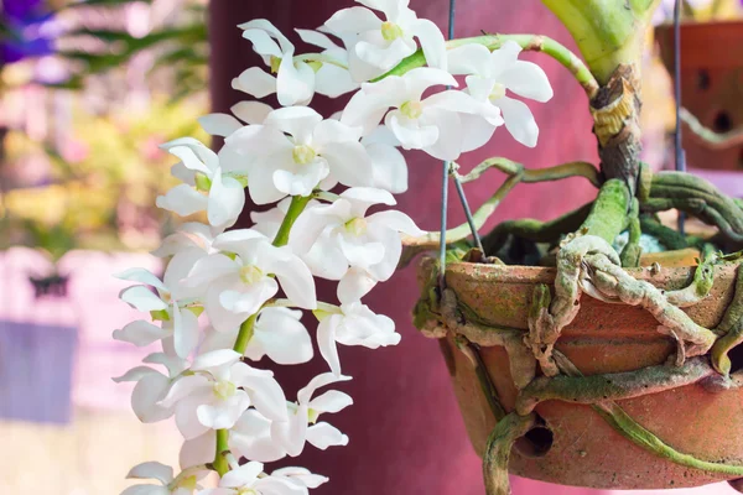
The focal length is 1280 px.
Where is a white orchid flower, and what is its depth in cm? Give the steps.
Pixel: (419, 111)
Edge pixels: (351, 99), (497, 119)
Apparent span = √((497 − 351)² + (119 − 99)²) = 147 px
Actual span ≈ 5.6 cm
Depth = focal length × actual span ÷ apparent span = 1280 × 5.6 ÷ 147 = 48.8 cm
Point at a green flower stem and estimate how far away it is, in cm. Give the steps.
Pixel: (250, 324)
Edge pixels: (216, 470), (295, 196)
Apparent span = √((295 − 216)² + (470 − 196)²) = 285 px
Actual span ≈ 10.9 cm
Depth = focal length × actual span ÷ apparent span = 1280 × 10.9 ÷ 285 = 49.0 cm
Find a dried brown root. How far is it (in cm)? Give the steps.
Pixel: (612, 385)
Edge pixels: (518, 397), (713, 370)
Apparent span = √((713 − 518)² + (397 − 370)²) = 197 px
Actual span ≈ 8.4 cm
Depth = focal length × actual span ÷ apparent span = 1280 × 8.4 ÷ 197 = 54.6 cm
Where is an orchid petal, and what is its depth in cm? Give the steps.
Pixel: (140, 333)
Edge pixels: (113, 335), (170, 333)
Apparent span = √((170 − 113)² + (335 − 333)²) = 57 px
Actual span ≈ 2.2 cm
Depth = focal length × actual span ÷ apparent span = 1280 × 2.2 ÷ 57 = 49.4 cm
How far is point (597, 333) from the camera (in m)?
0.549
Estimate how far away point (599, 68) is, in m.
0.613
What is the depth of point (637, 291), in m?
0.516
